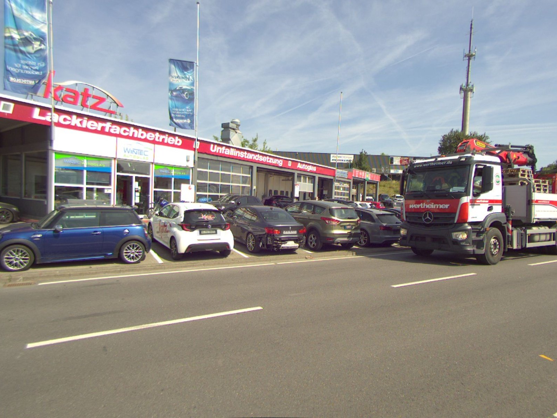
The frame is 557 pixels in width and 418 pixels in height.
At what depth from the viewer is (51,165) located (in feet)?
45.8

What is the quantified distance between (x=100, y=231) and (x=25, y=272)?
1.79m

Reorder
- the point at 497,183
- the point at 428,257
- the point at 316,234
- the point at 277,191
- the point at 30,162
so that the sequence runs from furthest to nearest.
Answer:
the point at 277,191, the point at 30,162, the point at 316,234, the point at 428,257, the point at 497,183

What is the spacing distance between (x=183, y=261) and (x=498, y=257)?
925cm

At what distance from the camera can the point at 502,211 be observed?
419 inches

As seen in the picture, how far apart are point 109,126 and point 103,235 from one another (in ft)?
29.8

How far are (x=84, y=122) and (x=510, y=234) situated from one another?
16747mm

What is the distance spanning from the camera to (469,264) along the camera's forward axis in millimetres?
9542

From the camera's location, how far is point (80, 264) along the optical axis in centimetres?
853

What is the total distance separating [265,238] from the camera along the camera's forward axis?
10638mm

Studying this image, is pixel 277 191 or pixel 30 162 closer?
pixel 30 162

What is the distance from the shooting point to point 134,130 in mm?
16861

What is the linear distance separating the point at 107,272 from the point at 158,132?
1187 centimetres

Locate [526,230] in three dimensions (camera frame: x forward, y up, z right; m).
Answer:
(11.40, -0.69, 8.12)

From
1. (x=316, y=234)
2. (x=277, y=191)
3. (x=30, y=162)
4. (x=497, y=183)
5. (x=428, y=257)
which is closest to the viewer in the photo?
(x=497, y=183)

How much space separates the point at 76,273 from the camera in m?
7.39

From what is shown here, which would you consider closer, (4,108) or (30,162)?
(4,108)

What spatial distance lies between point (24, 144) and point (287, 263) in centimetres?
1331

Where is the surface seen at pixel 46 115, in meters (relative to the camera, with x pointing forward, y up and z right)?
(13.61, 3.61, -9.34)

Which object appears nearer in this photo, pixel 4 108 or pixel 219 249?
pixel 219 249

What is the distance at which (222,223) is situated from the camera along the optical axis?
10.0m

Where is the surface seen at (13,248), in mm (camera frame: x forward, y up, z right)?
(7612, -850, -5996)

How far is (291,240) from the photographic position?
35.8 ft
